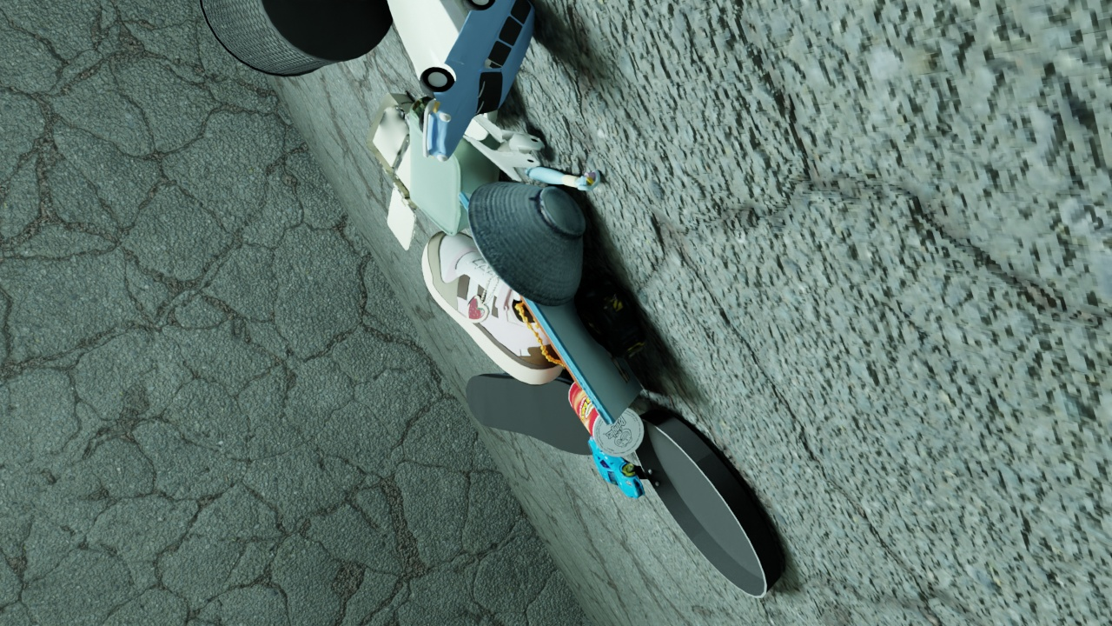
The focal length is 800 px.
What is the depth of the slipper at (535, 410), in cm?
116.2
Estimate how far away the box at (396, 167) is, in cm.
110.0
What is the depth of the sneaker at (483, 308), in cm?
107.9
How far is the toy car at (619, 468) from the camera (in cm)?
99.4
